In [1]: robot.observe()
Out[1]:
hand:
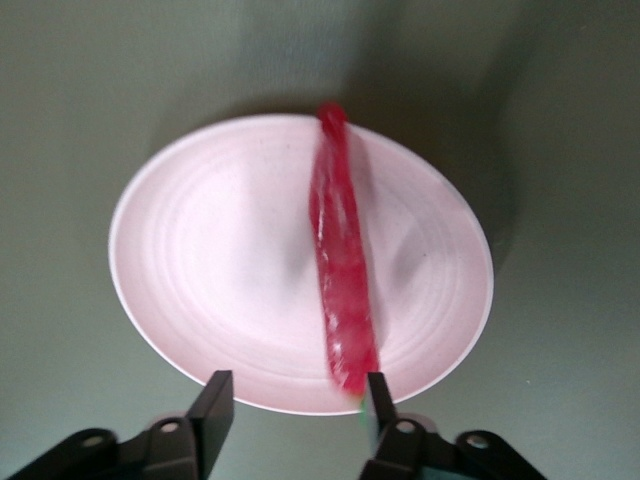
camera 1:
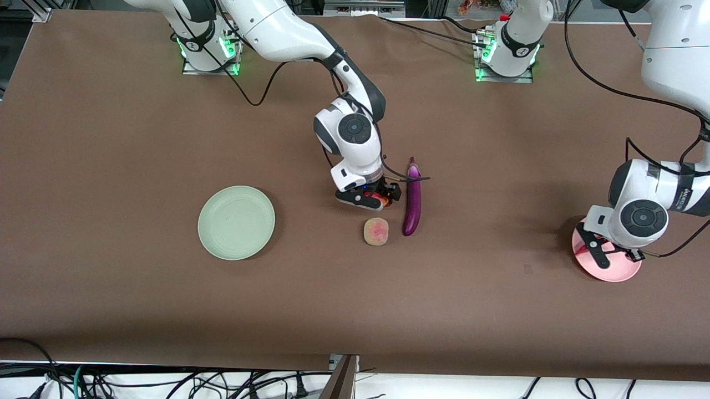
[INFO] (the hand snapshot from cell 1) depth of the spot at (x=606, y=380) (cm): 25.1
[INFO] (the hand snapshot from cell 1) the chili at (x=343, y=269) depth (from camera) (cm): 19.2
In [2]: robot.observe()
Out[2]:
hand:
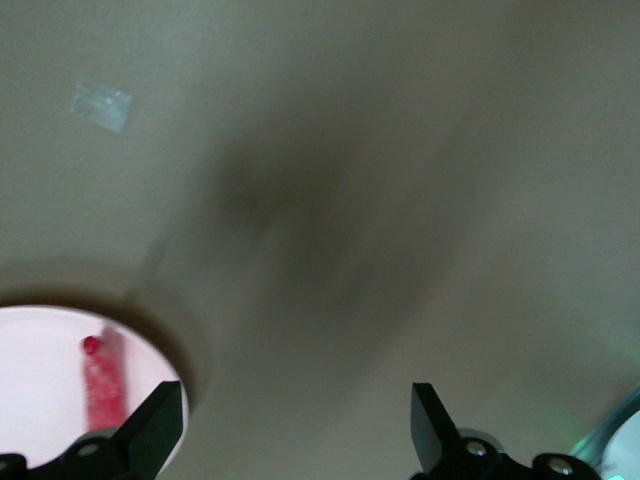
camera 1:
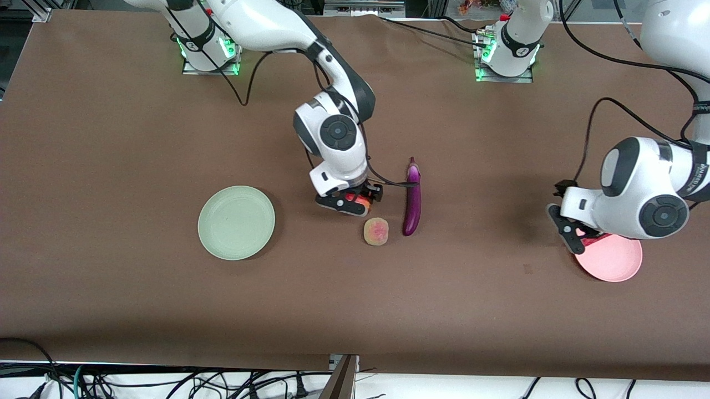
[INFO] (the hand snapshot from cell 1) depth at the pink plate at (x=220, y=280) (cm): 22.7
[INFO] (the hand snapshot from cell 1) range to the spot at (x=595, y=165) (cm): 17.4
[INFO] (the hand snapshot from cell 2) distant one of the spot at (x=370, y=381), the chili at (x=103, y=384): spot at (x=370, y=381)
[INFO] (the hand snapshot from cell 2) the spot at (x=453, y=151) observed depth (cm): 30.5
